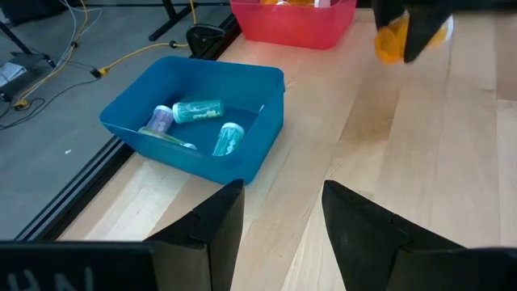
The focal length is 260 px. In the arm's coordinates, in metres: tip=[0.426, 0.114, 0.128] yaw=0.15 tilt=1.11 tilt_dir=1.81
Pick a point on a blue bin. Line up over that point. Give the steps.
Blue bin: at (180, 79)
Where the gripper would land: (303, 287)
Error right in the image ≈ -0.139 m
Error up in the image ≈ 0.258 m
Image right, in the arm's axes = (cos(yaw), sin(yaw)) = (cos(0.15), sin(0.15)) = (0.989, 0.149)
Image up, in the arm's axes = (-sin(yaw), cos(yaw)) = (-0.149, 0.989)
Move = error right · image right + error up · image up = -0.139 · (0.989, 0.149) + 0.258 · (-0.149, 0.989) = (-0.176, 0.234) m
New position = tip + move = (0.426, 0.114) + (-0.176, 0.234) = (0.250, 0.348) m
Distance to move = √((-0.176)² + 0.234²) = 0.293 m
Lined up before moving (within 0.02 m)? 0.293 ≥ 0.02, so no
